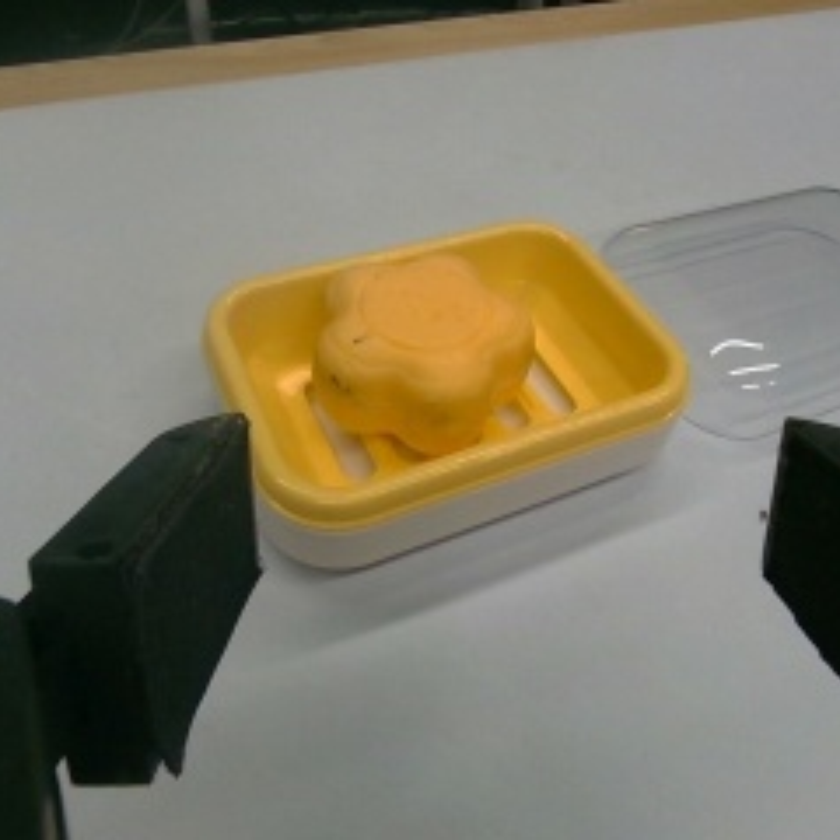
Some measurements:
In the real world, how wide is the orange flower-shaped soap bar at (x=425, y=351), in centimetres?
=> About 5.9 centimetres
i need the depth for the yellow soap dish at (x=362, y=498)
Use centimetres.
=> About 18.4 centimetres
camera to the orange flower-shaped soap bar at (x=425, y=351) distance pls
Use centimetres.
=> About 20.4 centimetres
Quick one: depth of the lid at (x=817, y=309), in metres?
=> About 0.302 metres
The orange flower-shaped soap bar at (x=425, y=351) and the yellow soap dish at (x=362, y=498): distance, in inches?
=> About 1.8 inches
